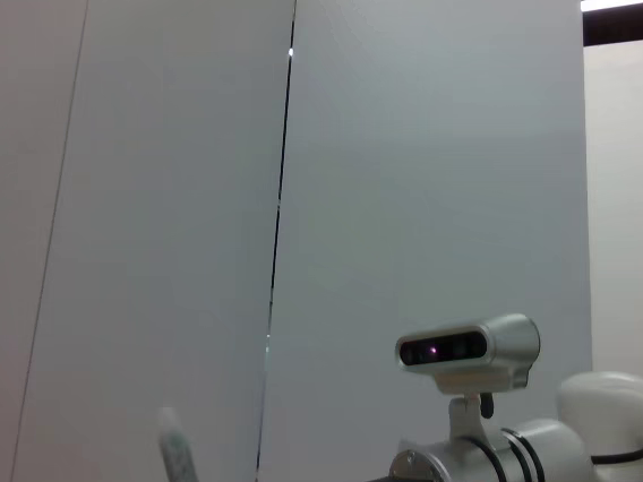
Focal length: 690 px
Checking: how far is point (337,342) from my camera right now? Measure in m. 0.882
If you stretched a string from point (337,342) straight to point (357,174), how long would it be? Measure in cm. 22.7
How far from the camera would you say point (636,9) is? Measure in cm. 271.4
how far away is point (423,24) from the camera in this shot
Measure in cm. 95.5
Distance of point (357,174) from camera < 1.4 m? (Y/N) Y
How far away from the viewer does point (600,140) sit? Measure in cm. 228.7
